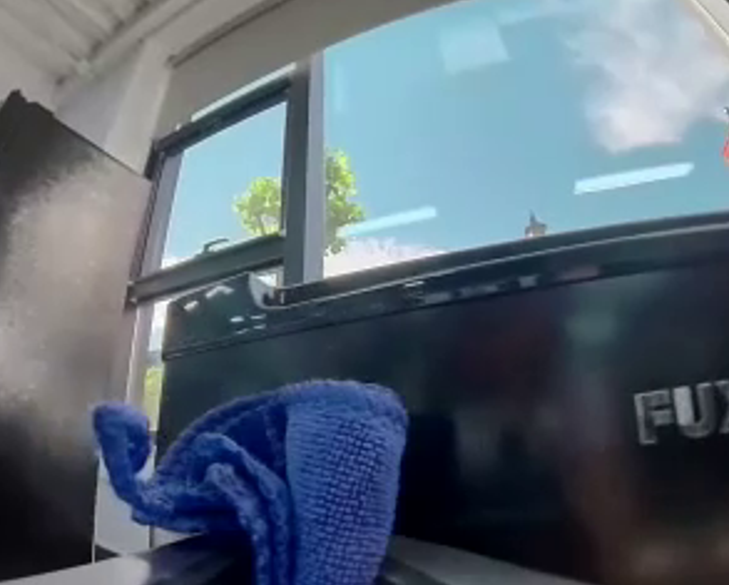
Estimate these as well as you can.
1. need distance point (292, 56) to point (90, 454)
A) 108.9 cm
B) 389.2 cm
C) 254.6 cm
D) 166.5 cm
D) 166.5 cm
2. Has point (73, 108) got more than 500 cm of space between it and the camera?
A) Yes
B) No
B) No
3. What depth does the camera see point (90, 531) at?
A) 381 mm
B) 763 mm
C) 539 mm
C) 539 mm
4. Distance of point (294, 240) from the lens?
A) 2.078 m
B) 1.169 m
B) 1.169 m
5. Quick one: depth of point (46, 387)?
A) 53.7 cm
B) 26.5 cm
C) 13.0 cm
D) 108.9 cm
A) 53.7 cm
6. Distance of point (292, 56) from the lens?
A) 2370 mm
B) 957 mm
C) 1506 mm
C) 1506 mm
